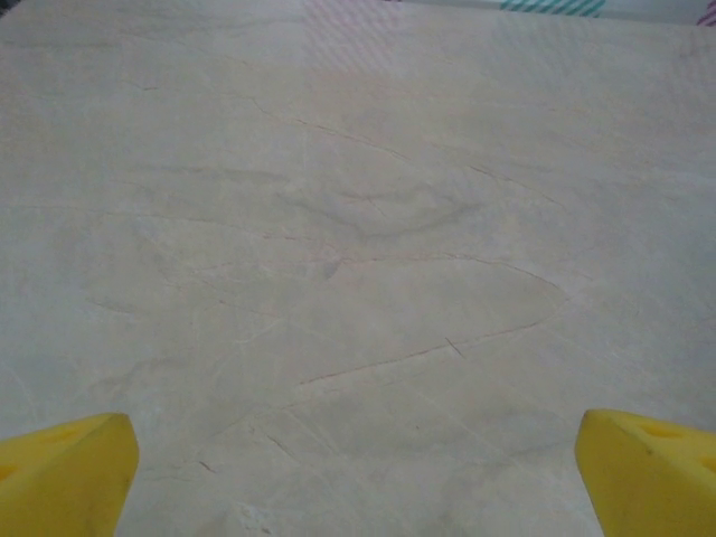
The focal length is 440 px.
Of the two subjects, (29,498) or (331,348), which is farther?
(331,348)

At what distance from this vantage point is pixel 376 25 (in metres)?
0.336

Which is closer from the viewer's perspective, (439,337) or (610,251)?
(439,337)

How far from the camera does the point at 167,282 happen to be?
18.2 centimetres

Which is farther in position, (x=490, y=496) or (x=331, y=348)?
(x=331, y=348)

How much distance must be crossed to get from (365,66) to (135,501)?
276mm

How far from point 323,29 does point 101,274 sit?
0.813 feet

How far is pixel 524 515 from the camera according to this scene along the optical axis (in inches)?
5.33

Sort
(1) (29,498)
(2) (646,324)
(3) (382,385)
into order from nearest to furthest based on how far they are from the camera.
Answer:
1. (1) (29,498)
2. (3) (382,385)
3. (2) (646,324)

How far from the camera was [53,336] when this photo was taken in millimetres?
165

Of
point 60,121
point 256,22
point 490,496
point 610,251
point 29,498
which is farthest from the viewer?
point 256,22

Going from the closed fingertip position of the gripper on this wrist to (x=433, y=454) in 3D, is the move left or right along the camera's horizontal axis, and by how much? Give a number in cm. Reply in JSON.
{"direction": "right", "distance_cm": 2.6}

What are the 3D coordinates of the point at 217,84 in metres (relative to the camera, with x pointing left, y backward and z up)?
(0.084, -0.275, 0.117)

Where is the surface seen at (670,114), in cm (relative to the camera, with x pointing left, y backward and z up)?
(-20.5, -28.0, 10.0)

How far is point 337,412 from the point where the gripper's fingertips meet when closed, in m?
0.062

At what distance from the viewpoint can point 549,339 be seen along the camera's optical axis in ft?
0.571

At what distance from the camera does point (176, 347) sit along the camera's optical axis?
0.539 feet

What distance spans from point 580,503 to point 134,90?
30.5 cm

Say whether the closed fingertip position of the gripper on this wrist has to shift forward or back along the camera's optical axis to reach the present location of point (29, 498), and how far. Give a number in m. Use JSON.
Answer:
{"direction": "back", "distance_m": 0.029}

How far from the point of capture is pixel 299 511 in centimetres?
13.3

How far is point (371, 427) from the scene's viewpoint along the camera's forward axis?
15.0 cm

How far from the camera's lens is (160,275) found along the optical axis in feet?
0.603

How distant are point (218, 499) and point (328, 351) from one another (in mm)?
60

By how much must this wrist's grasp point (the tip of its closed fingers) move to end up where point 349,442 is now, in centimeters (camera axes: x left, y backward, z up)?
(0.1, -5.4, -2.2)

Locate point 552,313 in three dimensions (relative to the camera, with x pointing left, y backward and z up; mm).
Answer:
(-83, -182, -18)

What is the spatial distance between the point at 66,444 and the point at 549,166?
0.246 m

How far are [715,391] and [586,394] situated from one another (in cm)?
5.1
